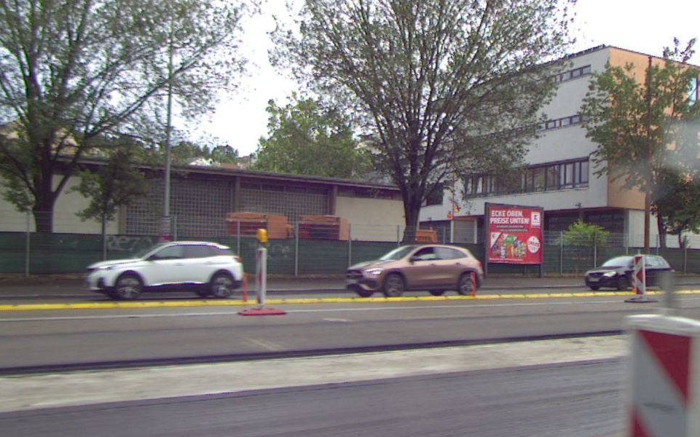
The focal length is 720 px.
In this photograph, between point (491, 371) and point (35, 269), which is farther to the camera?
point (35, 269)

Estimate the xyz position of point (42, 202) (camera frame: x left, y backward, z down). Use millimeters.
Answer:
(10691, -25092, -526)

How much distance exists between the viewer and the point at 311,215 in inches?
1421

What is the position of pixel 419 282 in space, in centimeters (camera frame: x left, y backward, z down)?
(-211, -2154, 188)

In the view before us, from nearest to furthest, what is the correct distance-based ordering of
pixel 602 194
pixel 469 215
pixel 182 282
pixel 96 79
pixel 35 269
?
1. pixel 182 282
2. pixel 96 79
3. pixel 35 269
4. pixel 602 194
5. pixel 469 215

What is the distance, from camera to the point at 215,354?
903cm

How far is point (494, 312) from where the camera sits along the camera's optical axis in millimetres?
13728

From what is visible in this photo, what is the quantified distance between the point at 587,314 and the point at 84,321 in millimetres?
9316

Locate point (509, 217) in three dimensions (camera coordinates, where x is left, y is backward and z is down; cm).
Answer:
(-776, -3485, -5)

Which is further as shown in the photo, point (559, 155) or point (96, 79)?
point (559, 155)

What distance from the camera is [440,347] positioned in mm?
10334

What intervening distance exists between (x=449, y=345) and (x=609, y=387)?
123 inches

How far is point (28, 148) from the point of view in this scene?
83.8 feet

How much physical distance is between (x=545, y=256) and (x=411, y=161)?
8772mm

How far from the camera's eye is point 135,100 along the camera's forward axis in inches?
898

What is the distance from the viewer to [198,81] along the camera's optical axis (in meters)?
23.3

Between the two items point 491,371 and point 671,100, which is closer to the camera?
point 491,371

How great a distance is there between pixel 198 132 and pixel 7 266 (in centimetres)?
817

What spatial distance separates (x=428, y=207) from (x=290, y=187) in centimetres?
2841

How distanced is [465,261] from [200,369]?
15.1 m

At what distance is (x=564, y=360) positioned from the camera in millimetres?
9405

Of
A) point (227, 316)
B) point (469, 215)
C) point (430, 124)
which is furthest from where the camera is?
point (469, 215)

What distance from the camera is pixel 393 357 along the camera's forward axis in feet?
30.7
